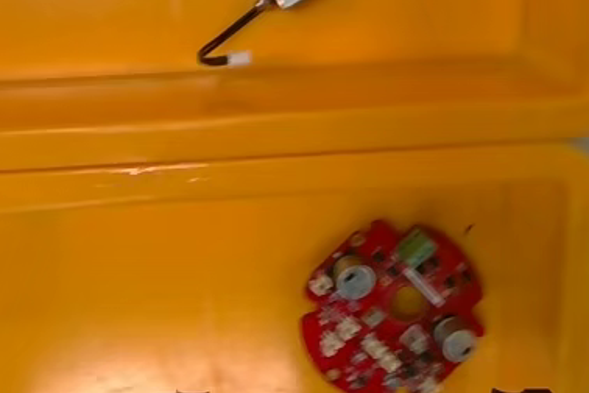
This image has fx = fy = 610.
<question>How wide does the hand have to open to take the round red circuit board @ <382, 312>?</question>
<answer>9.0 cm</answer>
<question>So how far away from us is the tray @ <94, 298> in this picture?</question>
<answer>29.6 cm</answer>
